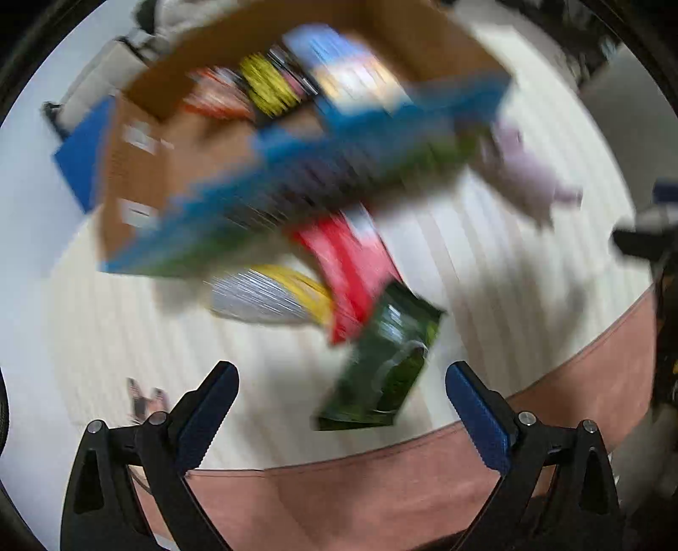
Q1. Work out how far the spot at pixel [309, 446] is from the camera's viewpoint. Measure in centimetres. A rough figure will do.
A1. 24 centimeters

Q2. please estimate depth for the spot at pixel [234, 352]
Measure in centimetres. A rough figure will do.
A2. 25 centimeters

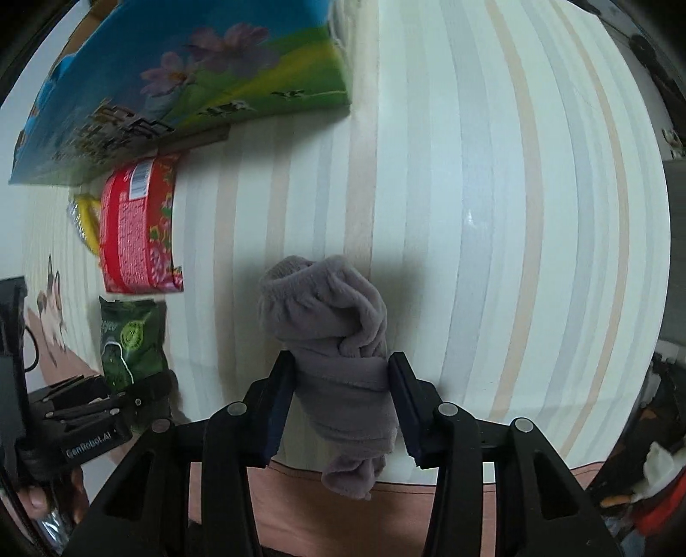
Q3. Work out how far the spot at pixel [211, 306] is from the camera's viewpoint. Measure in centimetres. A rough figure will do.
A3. 16 centimeters

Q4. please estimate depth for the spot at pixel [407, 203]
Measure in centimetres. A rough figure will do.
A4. 13 centimeters

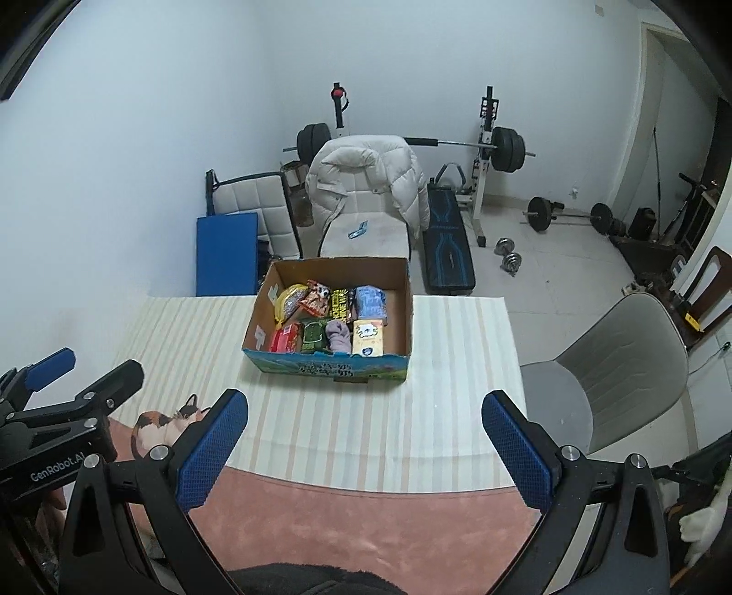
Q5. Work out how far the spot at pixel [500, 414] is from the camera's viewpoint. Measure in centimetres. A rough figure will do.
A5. 9 centimeters

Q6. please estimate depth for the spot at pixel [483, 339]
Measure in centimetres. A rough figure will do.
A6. 64 centimeters

